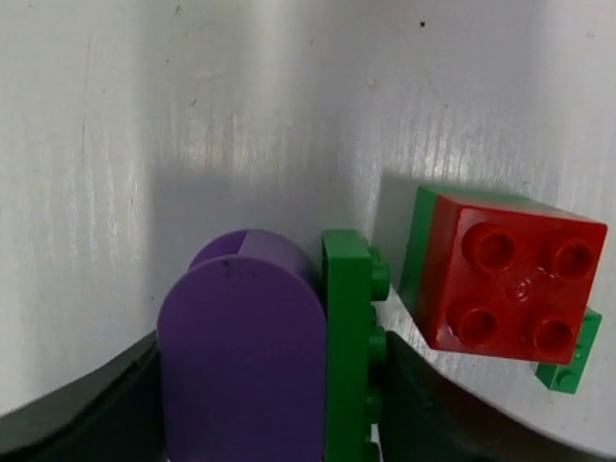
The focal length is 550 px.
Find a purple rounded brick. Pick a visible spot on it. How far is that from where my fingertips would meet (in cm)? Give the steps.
Where the fingertips would meet: at (277, 341), depth ≈ 14.9 cm
Purple rounded brick: at (242, 318), depth ≈ 11.6 cm
Forward = object depth - fingertip depth = 11.6 - 14.9 = -3.3 cm
Right of the fingertips ≈ -0.6 cm
Down from the fingertips ≈ -0.9 cm
Total distance = √(forward² + right² + down²) = √((-3.3)² + (-0.6)² + (-0.9)²) = 3.5 cm
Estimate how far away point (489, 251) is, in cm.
11.2
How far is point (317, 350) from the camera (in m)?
0.117
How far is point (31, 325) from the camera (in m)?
0.155
